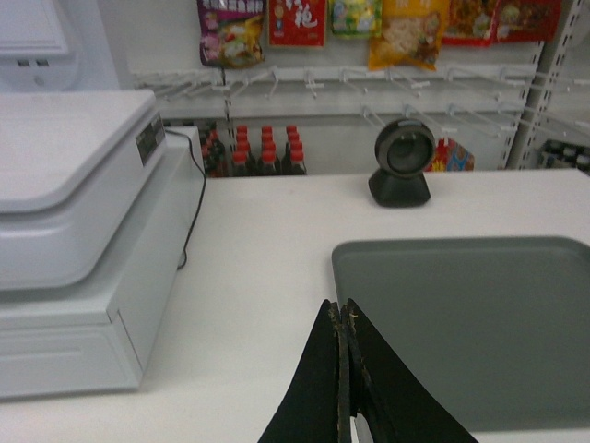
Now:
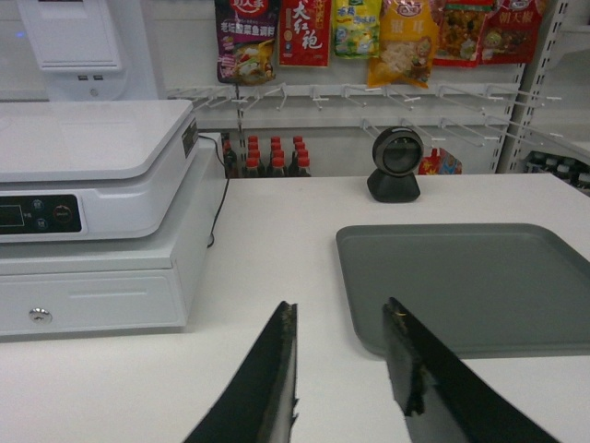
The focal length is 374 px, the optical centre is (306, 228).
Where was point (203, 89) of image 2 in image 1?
[185, 74]
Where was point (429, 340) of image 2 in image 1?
on the gripper
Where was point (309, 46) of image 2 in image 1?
[302, 24]
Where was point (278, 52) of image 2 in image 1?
[268, 30]
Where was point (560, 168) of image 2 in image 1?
[580, 159]
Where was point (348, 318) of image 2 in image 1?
hidden
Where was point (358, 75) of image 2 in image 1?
[358, 56]
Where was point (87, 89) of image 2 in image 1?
[30, 78]
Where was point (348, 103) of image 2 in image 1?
[347, 89]
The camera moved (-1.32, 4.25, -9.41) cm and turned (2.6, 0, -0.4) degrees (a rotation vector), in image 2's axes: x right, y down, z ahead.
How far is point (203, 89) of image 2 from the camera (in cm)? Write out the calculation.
Match in image 1: (185, 74)
Lens distortion: small
Without the rotation = (185, 74) rotated by (-2.6, 0, 0.4) degrees = (188, 93)
Disparity in x = 188 - 203 = -15 px
Pixels from centre = 188 - 306 = -118 px
Depth = (focal length * move right - pixels from centre * move ahead) / disparity = (374 * (-1.32) - (-118) * (-9.41)) / (-15) = (-493.68 - 1110.38) / (-15) = -1604.06 / (-15) = 106.9 cm
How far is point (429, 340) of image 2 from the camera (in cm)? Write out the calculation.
Match in image 1: it moves with the camera, so can't triangulate
Depth: about 8.1 cm
